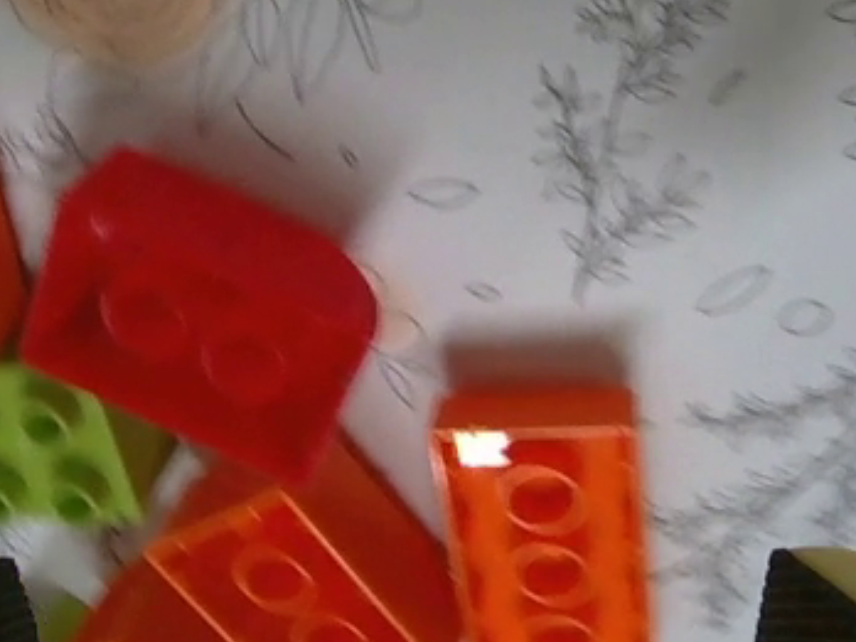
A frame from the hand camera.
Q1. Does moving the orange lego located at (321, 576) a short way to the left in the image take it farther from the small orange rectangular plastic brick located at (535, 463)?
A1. yes

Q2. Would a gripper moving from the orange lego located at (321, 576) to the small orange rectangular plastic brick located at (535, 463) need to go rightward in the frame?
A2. yes

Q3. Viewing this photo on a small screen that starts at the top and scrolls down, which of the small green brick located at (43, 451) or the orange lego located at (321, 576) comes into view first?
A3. the small green brick

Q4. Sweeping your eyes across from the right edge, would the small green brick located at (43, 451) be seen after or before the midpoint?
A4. after

